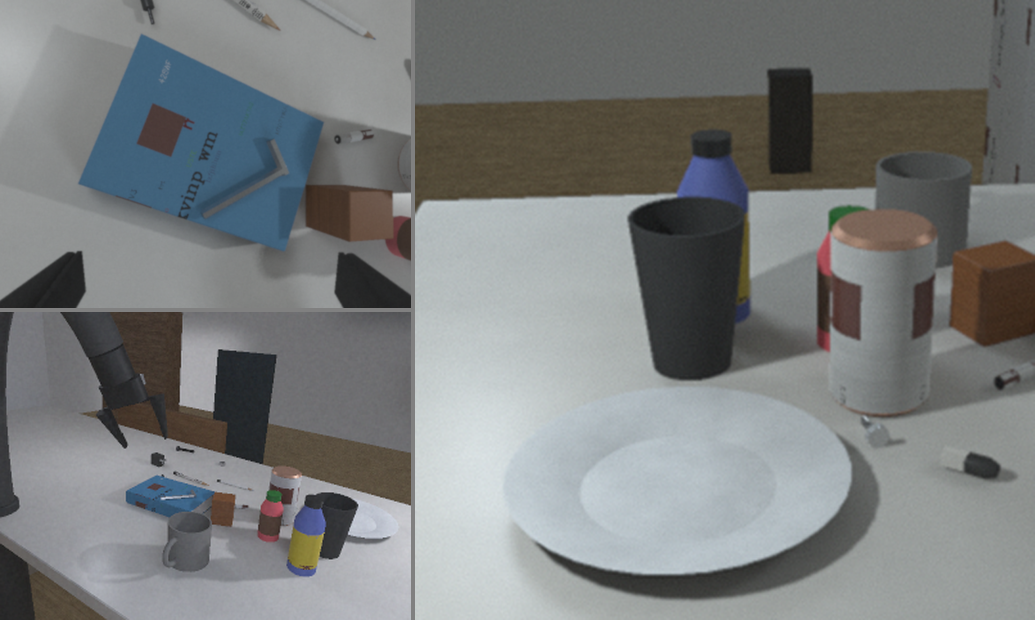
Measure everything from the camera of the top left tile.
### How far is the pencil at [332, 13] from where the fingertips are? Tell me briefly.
Distance from the claw tips to the pencil at [332, 13] is estimated at 0.31 m.

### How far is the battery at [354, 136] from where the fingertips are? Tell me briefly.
Distance from the claw tips to the battery at [354, 136] is estimated at 0.27 m.

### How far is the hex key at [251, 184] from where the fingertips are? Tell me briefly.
Distance from the claw tips to the hex key at [251, 184] is estimated at 0.15 m.

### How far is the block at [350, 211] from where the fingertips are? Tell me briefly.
Distance from the claw tips to the block at [350, 211] is estimated at 0.19 m.

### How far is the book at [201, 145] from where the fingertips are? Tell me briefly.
Distance from the claw tips to the book at [201, 145] is estimated at 0.15 m.

